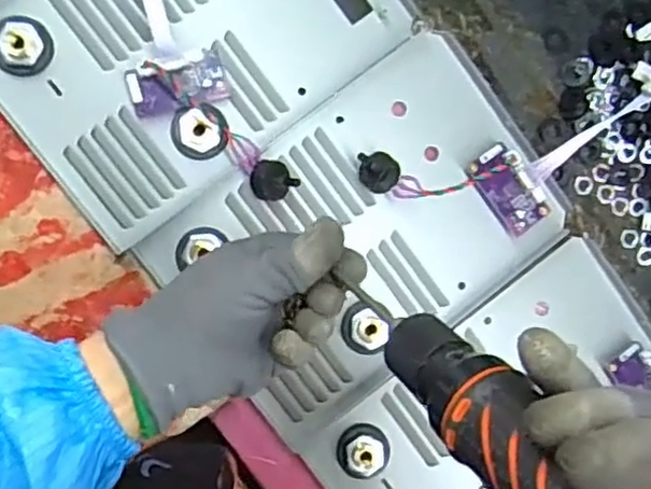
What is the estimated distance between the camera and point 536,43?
0.525 meters

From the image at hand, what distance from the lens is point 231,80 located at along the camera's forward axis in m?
0.493

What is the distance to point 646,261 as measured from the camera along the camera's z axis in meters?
0.541

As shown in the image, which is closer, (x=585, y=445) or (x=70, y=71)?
(x=585, y=445)

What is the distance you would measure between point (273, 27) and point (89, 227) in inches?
7.35

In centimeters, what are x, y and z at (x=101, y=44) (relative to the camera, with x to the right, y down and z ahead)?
(-15.0, -13.4, 48.9)

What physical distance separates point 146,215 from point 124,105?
7.6 centimetres

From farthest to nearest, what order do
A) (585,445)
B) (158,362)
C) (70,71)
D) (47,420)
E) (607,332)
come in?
(607,332) > (70,71) > (158,362) > (47,420) > (585,445)

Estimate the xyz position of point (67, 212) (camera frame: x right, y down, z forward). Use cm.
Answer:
(-17.3, -2.1, 49.0)

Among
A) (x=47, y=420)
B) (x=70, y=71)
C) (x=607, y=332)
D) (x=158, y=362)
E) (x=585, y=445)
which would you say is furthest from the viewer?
(x=607, y=332)

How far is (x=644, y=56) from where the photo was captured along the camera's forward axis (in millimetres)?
526

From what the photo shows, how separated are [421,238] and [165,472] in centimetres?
23.6

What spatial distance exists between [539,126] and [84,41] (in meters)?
0.327

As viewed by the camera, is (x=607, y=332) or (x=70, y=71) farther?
(x=607, y=332)

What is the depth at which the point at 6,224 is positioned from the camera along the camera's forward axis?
489 mm

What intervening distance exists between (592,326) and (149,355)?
0.338m

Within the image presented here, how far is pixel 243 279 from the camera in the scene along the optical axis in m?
0.368

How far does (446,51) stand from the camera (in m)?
0.510

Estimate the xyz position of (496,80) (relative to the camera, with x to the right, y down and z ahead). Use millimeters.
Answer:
(127, -121, 525)

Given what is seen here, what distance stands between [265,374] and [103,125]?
0.701 feet

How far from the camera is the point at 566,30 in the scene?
20.67 inches

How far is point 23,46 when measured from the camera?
47.3cm
